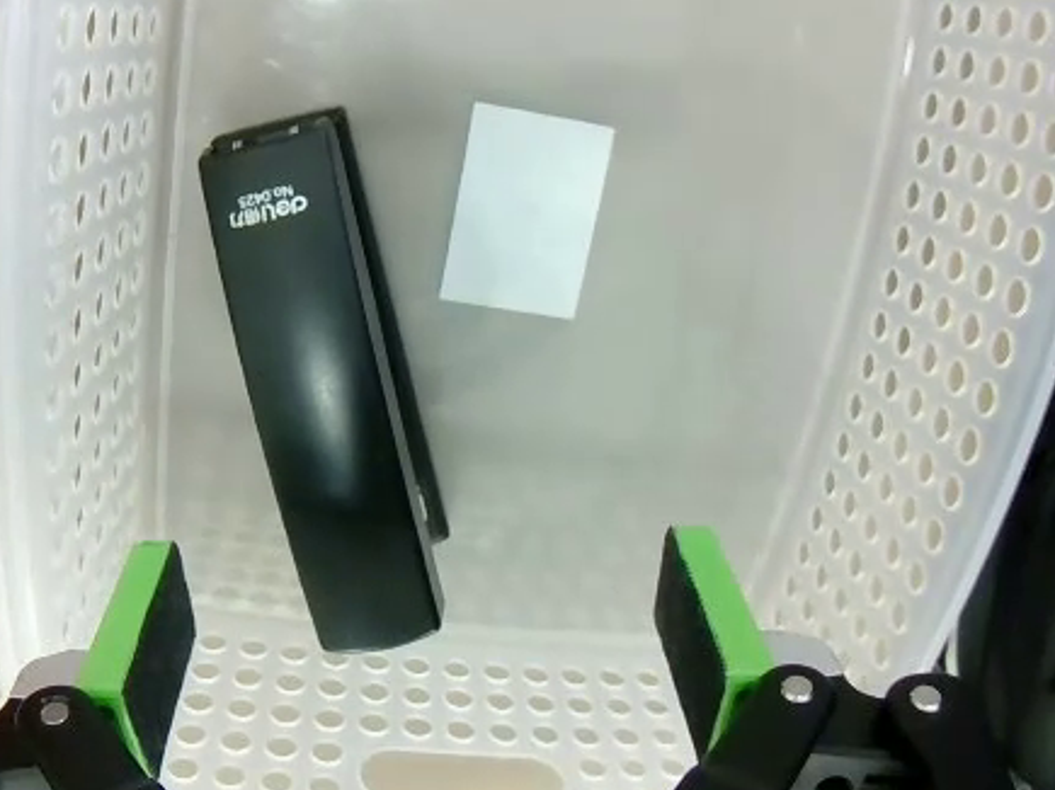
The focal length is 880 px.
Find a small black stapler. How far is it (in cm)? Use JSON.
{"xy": [326, 374], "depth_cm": 17.8}
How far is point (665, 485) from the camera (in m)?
0.24
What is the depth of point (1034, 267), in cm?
15.4
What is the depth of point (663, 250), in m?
0.22
